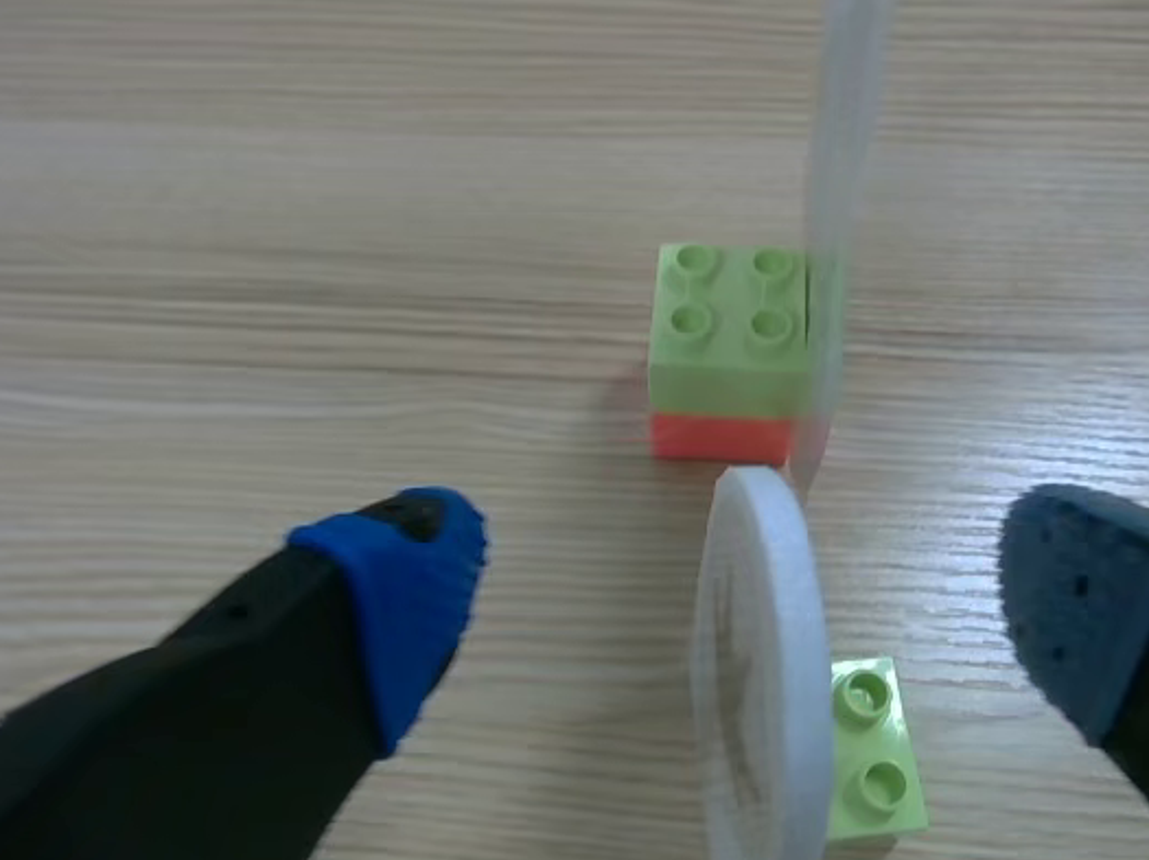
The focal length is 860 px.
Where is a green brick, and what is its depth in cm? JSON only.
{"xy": [876, 756], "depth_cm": 15.4}
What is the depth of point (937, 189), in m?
0.246
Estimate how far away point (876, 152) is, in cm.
25.4
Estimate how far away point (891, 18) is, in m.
0.276
